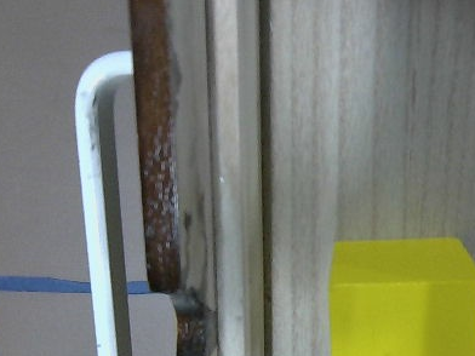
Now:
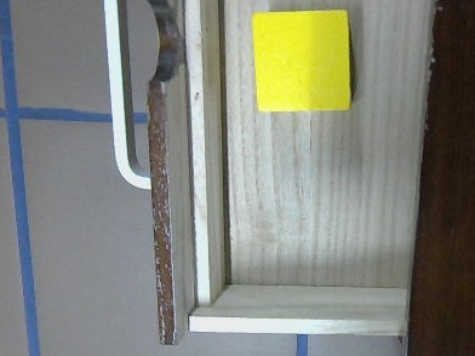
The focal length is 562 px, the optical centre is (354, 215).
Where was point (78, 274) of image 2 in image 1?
out of view
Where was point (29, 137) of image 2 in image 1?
out of view
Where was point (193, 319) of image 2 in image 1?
out of view
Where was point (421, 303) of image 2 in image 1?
out of view
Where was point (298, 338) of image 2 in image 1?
out of view
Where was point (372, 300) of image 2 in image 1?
out of view
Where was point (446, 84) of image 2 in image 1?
out of view
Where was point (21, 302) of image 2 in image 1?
out of view
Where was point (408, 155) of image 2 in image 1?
out of view
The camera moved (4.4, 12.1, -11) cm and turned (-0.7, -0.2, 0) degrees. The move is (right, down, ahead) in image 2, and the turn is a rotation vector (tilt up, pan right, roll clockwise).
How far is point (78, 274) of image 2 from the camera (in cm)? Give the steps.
In image 1: out of view, so can't triangulate
Estimated depth ≈ 49.4 cm
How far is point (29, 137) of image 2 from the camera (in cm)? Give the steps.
In image 1: out of view, so can't triangulate
Estimated depth ≈ 46.5 cm
